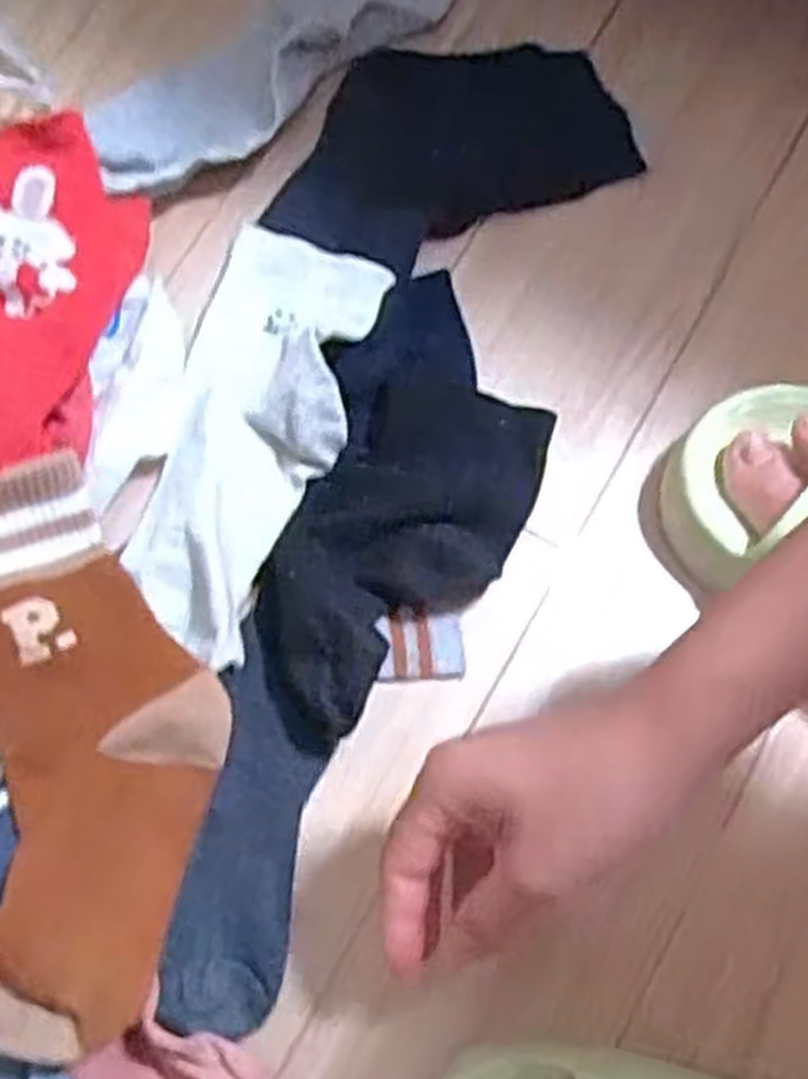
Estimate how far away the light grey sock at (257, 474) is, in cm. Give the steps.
Opposite edges: (318, 248), (184, 647)
True span ≈ 19.9 cm
Span in pixels = sqrt((318 - 184)^2 + (647 - 248)^2) = 421 px
Focal length ≈ 1040 px
Distance from the camera = focal length * true span / span in pixels = 1040 * 19.9 / 421 = 49.2 cm
